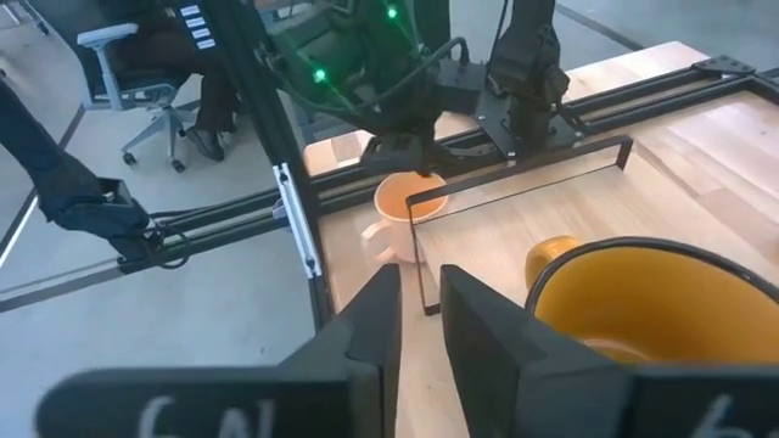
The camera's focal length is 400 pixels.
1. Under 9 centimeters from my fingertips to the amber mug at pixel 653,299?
no
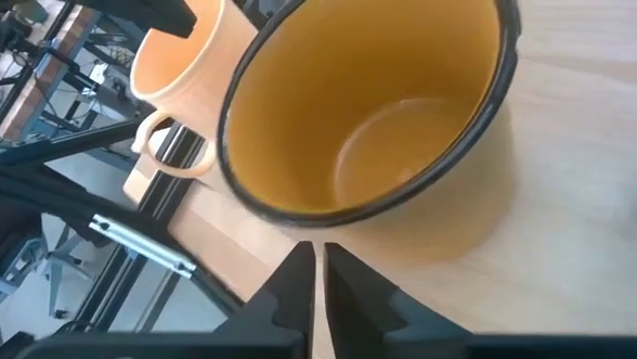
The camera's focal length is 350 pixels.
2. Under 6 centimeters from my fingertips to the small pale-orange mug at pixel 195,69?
no
